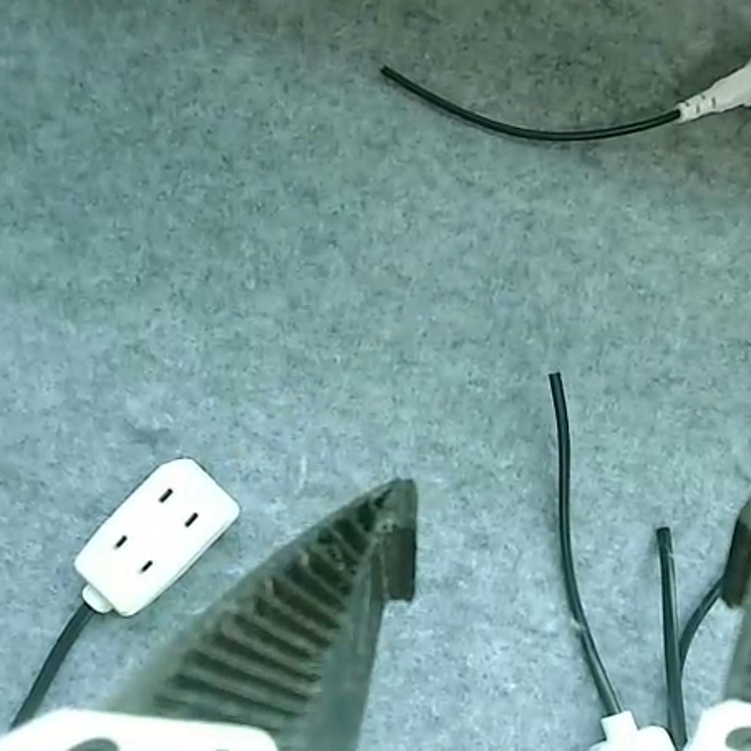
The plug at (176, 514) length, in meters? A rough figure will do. Around 0.06 meters, longest side.
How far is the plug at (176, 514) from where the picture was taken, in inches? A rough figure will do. It's roughly 10 inches from the lens.
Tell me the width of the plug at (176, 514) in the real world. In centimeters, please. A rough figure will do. Close to 3 centimeters.
